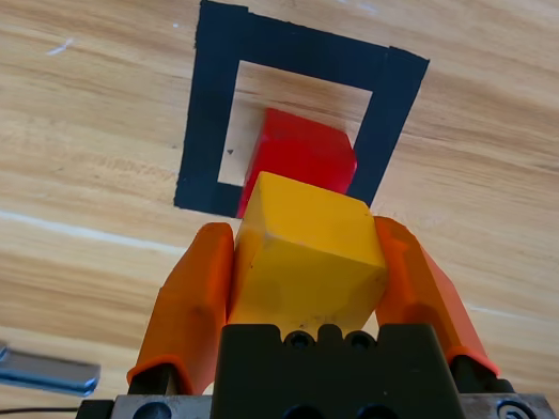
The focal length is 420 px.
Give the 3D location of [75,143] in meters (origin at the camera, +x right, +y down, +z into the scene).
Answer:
(-0.102, -0.033, 0.209)

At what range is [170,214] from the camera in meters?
0.228

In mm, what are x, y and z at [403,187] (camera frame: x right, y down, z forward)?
(64, -11, 217)

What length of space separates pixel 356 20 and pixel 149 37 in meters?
0.090

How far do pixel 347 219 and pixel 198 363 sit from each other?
6.2 cm

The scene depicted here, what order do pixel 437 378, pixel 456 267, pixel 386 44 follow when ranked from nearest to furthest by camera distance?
pixel 437 378 < pixel 386 44 < pixel 456 267

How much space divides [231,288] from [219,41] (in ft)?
0.367

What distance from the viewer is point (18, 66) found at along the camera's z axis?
190 mm

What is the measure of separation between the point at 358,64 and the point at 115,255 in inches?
6.66

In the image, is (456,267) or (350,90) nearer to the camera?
(350,90)

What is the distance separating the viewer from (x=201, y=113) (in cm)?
20.0

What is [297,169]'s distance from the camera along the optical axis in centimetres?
16.8

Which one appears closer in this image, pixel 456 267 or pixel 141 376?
pixel 141 376

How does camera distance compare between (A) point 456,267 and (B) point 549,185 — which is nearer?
(B) point 549,185

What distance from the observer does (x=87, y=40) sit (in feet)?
0.604

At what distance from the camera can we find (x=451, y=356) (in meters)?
0.091

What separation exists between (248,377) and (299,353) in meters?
0.011

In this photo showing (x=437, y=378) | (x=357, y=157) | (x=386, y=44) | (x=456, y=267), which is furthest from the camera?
(x=456, y=267)

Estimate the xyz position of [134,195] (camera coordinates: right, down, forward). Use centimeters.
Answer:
(-7.7, -0.8, 22.3)

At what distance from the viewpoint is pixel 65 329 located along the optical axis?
0.274 meters

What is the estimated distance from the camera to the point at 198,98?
196 millimetres

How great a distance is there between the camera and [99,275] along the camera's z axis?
0.251 meters

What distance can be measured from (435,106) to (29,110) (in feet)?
0.636
